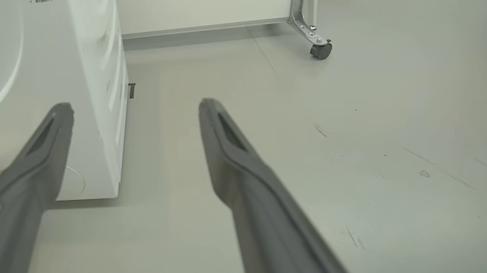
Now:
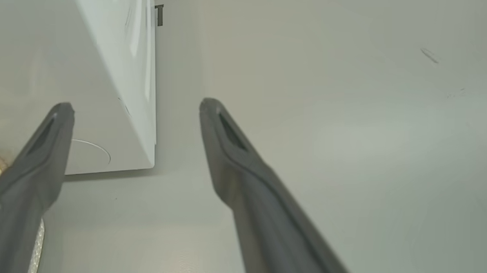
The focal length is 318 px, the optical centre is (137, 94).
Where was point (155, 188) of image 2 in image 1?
[117, 216]
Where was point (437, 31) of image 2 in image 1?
[329, 117]
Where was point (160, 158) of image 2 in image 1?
[122, 193]
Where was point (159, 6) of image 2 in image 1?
[132, 84]
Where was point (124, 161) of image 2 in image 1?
[95, 190]
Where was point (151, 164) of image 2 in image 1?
[115, 195]
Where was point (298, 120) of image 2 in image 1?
hidden
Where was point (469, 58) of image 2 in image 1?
[350, 136]
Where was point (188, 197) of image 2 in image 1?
[141, 223]
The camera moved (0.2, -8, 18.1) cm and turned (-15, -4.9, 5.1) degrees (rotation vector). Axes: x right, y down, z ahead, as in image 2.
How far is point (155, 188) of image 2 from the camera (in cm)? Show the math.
In image 1: (117, 216)
Lens distortion: small
With the camera's turn undone = (117, 216) rotated by (15, 4.9, -5.1) degrees = (151, 127)
Parallax in y = 127 - 188 = -61 px
Pixels from centre = 127 - 94 = 33 px
Depth = (focal length * move down - pixels from centre * move ahead) / parallax = (318 * (-8) - 33 * 18.1) / (-61) = (-2544 - 597.3) / (-61) = -3141.3 / (-61) = 51.5 cm
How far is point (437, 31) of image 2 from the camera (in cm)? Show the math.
In image 1: (329, 117)
Lens distortion: too large to triangulate
Depth: about 57.4 cm
